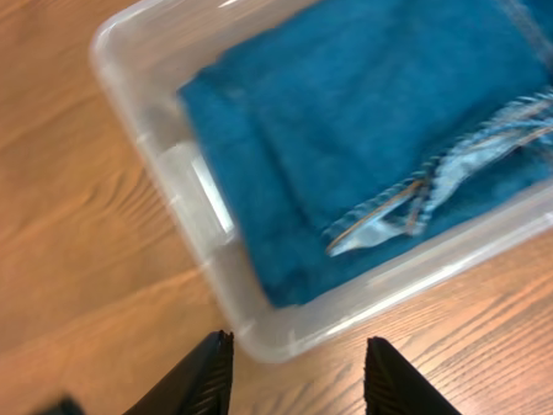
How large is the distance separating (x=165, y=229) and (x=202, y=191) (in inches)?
4.69

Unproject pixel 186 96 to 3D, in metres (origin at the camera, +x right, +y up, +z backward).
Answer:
(-0.079, 0.098, -0.361)

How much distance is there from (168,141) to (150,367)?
10.10 inches

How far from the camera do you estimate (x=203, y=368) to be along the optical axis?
0.240 ft

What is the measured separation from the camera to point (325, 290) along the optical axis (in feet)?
1.11

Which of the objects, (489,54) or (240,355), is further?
(240,355)

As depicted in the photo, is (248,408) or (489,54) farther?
(248,408)

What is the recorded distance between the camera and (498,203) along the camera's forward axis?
0.32m

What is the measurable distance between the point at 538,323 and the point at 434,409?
43.0 centimetres

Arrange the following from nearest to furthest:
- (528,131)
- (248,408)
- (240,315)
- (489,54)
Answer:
1. (240,315)
2. (528,131)
3. (489,54)
4. (248,408)

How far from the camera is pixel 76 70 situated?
17.29 inches

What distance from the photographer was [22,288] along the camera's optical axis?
44.7 centimetres

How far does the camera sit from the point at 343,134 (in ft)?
1.15

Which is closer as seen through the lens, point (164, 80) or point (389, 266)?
point (389, 266)

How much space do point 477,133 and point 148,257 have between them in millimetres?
343

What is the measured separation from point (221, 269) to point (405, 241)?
0.506 feet

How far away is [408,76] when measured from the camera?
34.7 cm

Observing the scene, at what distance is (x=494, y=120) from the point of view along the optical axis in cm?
32.5

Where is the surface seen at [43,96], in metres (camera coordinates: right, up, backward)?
(-0.250, 0.119, -0.443)

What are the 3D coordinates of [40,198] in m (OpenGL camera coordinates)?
(-0.255, 0.009, -0.444)

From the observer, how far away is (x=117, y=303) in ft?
1.43

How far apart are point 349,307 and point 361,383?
0.17m

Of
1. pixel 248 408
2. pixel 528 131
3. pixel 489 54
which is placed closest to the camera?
pixel 528 131
